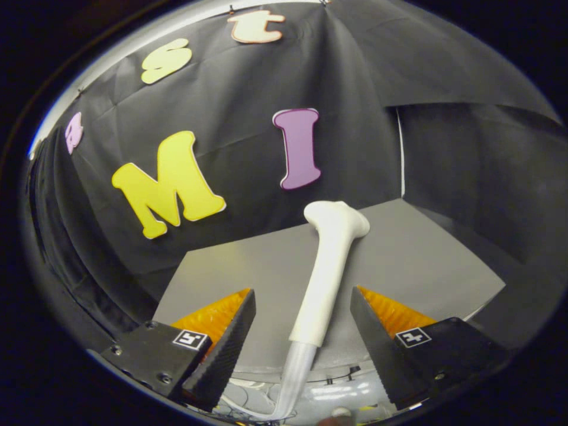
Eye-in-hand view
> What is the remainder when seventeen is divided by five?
Two
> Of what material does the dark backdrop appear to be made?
Black fabric
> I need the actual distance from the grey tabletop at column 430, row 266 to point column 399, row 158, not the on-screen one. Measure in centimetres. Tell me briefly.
Close to 48.0 centimetres.
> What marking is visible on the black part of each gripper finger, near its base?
A small black-and-white square marker
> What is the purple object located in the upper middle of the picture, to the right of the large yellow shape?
It is a cut-out of the capital letter I.
